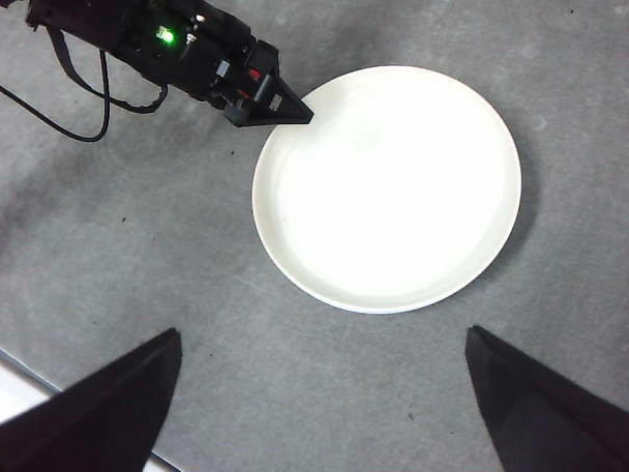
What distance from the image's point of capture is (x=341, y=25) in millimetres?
481

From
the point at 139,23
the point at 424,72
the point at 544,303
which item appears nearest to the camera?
the point at 139,23

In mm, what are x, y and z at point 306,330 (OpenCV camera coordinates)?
(-6, 74, 367)

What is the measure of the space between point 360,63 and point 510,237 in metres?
0.224

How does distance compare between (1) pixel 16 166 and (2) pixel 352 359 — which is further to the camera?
(1) pixel 16 166

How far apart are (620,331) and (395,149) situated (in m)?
0.215

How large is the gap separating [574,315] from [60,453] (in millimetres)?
333

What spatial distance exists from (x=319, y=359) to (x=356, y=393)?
37mm

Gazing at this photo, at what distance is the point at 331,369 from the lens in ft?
1.151

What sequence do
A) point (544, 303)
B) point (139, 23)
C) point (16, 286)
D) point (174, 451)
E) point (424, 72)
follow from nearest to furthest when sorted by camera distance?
1. point (139, 23)
2. point (544, 303)
3. point (174, 451)
4. point (424, 72)
5. point (16, 286)

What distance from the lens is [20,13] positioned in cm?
62.4

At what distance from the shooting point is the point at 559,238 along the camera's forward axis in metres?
0.347

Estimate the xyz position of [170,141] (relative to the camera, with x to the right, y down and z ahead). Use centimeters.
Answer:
(-14.5, -9.5, 47.3)

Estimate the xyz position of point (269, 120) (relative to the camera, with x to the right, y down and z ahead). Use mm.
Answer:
(-37, -94, 380)

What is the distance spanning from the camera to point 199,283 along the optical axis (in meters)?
0.406

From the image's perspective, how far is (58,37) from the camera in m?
0.316

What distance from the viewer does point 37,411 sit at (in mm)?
83

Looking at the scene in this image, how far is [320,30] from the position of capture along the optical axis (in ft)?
1.591

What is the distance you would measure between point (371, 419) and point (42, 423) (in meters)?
0.283

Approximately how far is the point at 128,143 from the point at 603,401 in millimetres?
486

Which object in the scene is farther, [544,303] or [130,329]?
[130,329]

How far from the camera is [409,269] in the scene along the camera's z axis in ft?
1.181

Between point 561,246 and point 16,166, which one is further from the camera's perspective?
point 16,166
